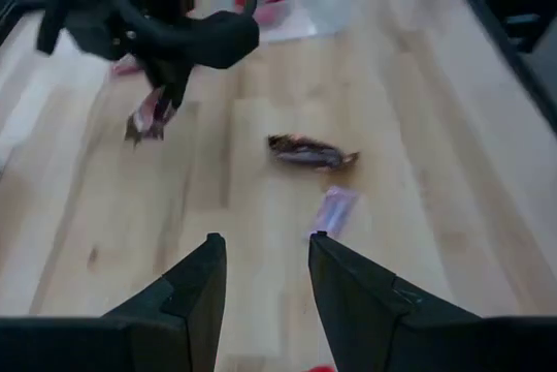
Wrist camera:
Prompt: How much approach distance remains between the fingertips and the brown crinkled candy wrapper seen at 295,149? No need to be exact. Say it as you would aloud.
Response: Two hundred twenty-one millimetres

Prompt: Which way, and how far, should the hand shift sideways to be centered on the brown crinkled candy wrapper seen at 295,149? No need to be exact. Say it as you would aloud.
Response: Right forty-four millimetres

